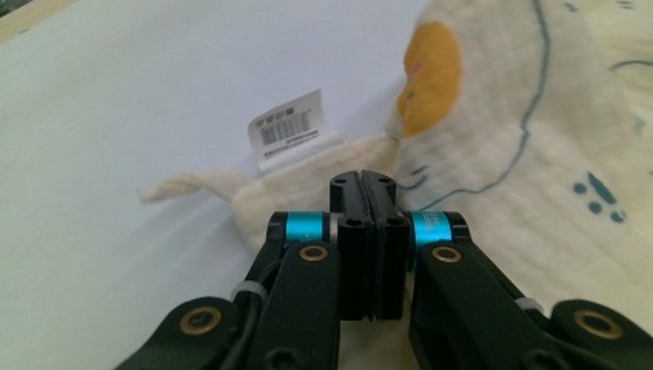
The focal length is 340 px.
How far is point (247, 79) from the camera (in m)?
0.154
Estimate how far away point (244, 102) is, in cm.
14.7
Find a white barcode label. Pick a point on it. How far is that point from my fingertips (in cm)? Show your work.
Where the fingertips would meet: pixel (355, 207), depth: about 11.4 cm
White barcode label: pixel (293, 131), depth: about 12.7 cm
Ahead = object depth - fingertip depth = 12.7 - 11.4 = 1.3 cm
Right of the fingertips: about -2.2 cm
Down from the fingertips: about -2.8 cm
Total distance = sqrt(ahead^2 + right^2 + down^2) = sqrt(1.3^2 + (-2.2)^2 + (-2.8)^2) = 3.8 cm
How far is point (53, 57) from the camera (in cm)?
17.8
